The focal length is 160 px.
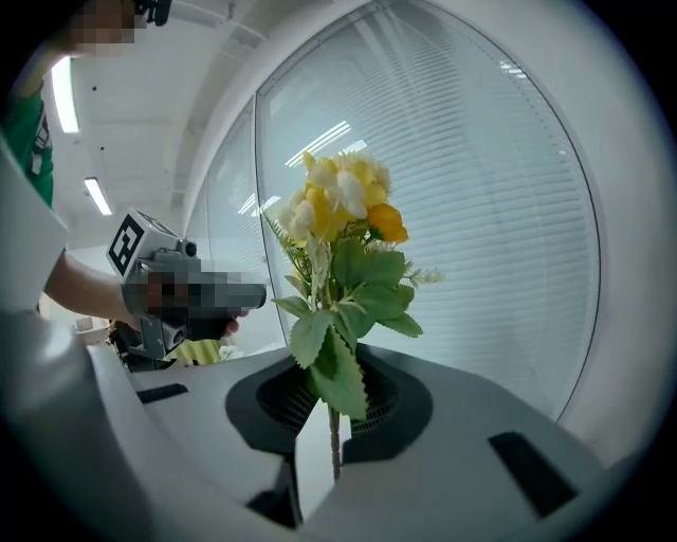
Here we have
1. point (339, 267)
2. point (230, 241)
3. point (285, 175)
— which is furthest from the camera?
point (230, 241)

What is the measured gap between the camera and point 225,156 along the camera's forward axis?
1.003 m

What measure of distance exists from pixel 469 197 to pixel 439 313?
0.274 metres

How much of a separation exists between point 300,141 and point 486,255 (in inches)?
27.70

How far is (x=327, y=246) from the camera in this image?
0.104 m

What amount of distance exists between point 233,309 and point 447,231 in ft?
1.323

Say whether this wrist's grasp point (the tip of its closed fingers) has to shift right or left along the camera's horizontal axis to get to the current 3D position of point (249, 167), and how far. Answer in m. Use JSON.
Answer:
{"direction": "left", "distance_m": 0.495}

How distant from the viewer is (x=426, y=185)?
320mm

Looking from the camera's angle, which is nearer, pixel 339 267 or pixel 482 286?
pixel 339 267

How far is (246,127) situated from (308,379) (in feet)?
4.384

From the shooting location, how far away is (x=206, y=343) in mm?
1382

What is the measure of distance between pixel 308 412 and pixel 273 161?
0.848 metres

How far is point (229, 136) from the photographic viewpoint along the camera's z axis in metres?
0.974

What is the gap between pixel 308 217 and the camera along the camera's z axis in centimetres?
10.2

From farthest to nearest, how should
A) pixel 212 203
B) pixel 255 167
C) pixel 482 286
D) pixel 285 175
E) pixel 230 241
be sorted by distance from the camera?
1. pixel 212 203
2. pixel 230 241
3. pixel 255 167
4. pixel 285 175
5. pixel 482 286

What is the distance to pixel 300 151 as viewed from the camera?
0.535 m

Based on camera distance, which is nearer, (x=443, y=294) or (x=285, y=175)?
(x=443, y=294)

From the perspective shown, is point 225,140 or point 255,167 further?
point 225,140

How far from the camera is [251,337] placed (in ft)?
3.390

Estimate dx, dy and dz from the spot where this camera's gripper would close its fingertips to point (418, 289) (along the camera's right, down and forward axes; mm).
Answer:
(205, 7, 254)

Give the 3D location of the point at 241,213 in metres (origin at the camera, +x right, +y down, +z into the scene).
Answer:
(-0.567, -0.306, 0.848)

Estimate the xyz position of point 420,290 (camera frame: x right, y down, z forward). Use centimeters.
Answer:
(20.3, 6.3, 35.9)

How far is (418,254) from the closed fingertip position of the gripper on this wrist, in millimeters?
328

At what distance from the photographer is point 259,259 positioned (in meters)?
0.769

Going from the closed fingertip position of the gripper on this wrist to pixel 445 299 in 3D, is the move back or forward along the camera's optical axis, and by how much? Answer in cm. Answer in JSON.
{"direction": "forward", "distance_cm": 21.9}

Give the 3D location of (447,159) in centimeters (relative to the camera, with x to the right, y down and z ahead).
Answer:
(25.2, -23.9, 28.0)

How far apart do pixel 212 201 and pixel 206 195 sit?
0.292 m
